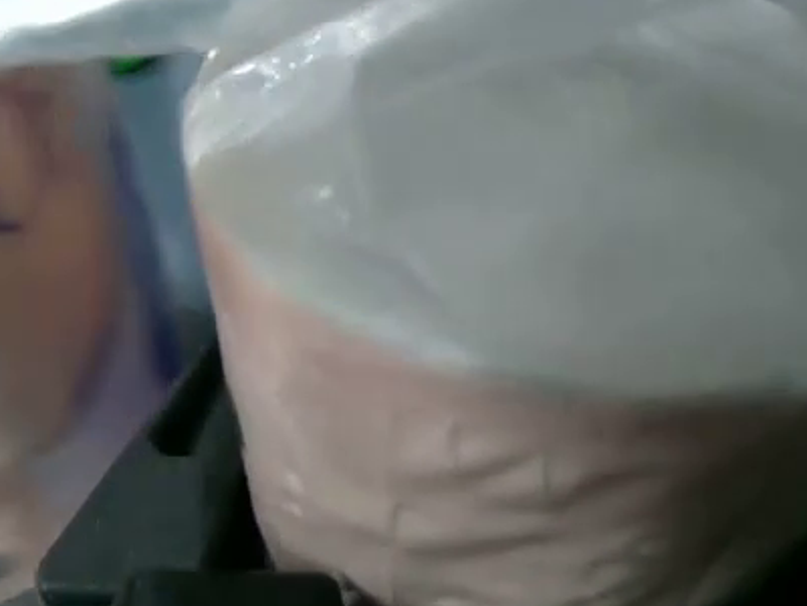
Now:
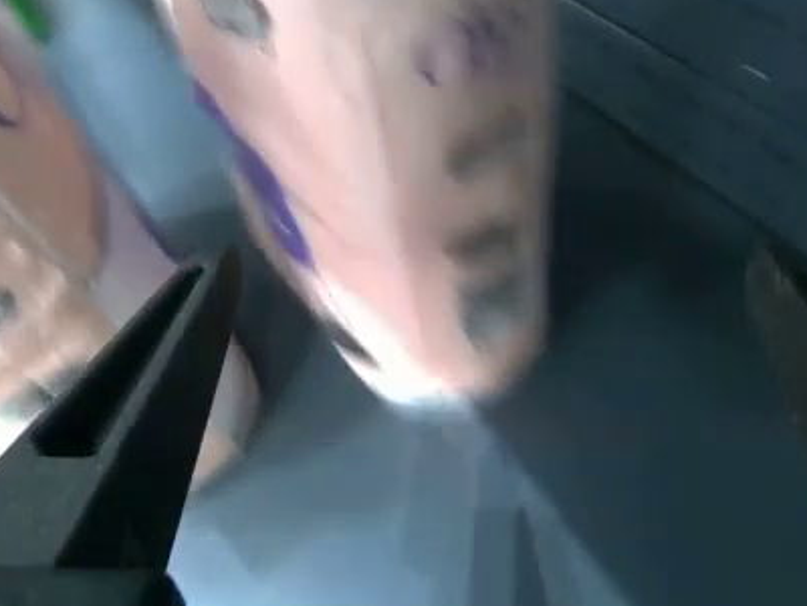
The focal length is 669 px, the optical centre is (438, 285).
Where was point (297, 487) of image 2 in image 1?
out of view
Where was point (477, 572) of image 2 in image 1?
out of view
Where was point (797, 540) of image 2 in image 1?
out of view
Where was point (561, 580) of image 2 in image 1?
out of view
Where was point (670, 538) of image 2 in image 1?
out of view
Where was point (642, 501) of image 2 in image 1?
out of view
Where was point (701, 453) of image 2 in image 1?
out of view
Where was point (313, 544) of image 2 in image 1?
out of view
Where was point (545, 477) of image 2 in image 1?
out of view
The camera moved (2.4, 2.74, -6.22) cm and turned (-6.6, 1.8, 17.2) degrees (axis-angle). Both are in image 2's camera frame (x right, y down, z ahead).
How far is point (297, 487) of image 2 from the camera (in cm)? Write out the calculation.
Match in image 1: out of view, so can't triangulate
Depth: about 24.1 cm
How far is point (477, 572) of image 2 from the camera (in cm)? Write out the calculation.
Match in image 1: out of view, so can't triangulate
Depth: about 21.8 cm
